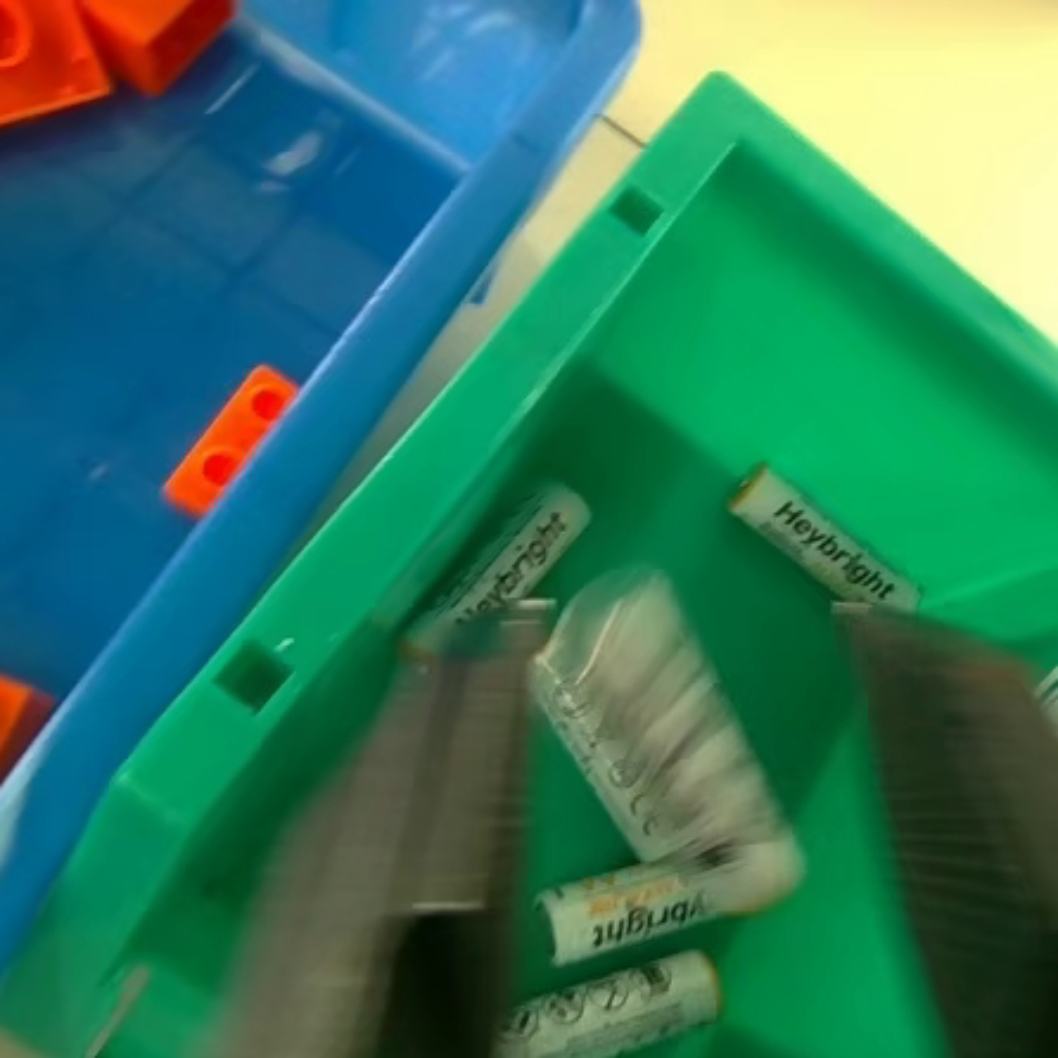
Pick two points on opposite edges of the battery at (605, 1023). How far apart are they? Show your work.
Real size ~ 1.3 cm
Edges: (592, 983), (616, 1055)
Size in the image = sqrt((616 - 592)**2 + (1055 - 983)**2) = 76 px
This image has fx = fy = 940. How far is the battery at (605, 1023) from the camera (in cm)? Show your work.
Depth = focal length * real size / size in the image = 940 * 1.3 / 76 = 16.1 cm
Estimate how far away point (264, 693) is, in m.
0.102
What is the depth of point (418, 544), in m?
0.112
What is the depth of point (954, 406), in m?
0.159
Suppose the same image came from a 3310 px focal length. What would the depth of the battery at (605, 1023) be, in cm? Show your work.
Depth = focal length * real size / size in the image = 3310 * 1.3 / 76 = 56.6 cm
